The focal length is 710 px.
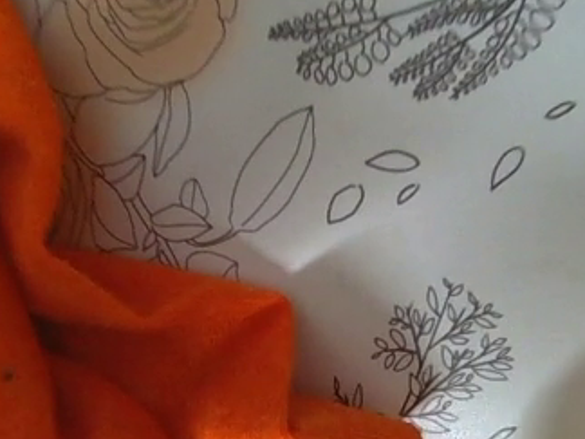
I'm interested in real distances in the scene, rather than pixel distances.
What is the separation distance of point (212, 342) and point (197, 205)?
20 millimetres

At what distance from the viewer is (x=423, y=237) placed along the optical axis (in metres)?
0.096

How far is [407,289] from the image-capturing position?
3.88 inches

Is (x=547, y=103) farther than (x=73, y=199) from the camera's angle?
No

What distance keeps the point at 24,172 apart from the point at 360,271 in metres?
0.048

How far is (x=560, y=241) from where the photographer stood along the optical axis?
92mm

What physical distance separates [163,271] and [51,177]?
0.068 feet

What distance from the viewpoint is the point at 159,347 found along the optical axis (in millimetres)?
99

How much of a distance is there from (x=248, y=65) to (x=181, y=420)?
0.050 metres

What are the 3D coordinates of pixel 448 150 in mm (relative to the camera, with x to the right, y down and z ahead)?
(20, -9, 93)

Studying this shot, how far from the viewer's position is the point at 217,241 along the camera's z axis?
4.13 inches

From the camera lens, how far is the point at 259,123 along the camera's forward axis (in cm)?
9.9

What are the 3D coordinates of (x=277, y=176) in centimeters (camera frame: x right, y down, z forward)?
(-0.2, -0.6, 10.0)

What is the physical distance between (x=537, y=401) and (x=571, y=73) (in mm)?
44

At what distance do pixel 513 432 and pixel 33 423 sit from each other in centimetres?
6.6

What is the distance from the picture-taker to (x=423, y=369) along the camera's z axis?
10.1cm

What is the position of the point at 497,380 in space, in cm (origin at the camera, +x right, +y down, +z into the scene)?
(2.9, 2.2, 9.8)

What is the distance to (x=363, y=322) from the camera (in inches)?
3.99

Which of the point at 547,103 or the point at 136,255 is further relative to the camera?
the point at 136,255

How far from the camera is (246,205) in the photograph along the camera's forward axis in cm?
10.2
